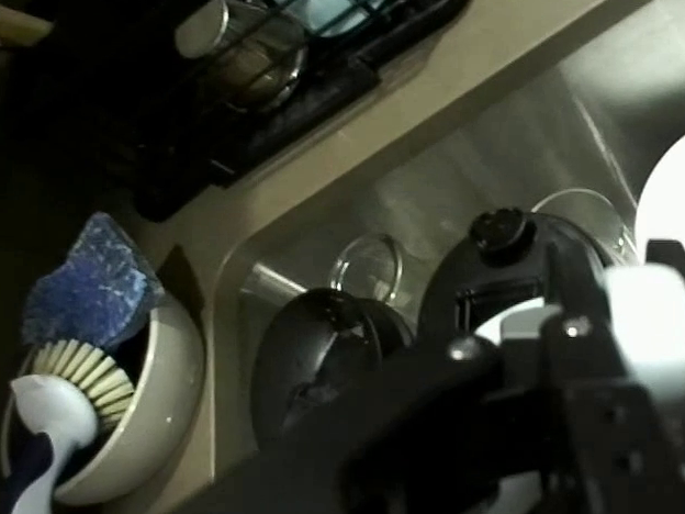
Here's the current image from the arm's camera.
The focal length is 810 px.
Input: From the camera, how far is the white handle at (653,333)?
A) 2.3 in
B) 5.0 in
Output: B)
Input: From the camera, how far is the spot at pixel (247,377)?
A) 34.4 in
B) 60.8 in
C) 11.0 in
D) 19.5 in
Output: D)
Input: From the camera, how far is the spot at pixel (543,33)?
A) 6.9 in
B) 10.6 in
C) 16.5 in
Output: C)
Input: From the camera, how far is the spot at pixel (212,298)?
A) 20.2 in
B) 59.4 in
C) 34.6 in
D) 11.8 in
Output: A)
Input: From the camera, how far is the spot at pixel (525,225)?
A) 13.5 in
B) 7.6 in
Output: A)
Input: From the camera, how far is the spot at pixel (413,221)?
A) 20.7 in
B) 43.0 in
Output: A)
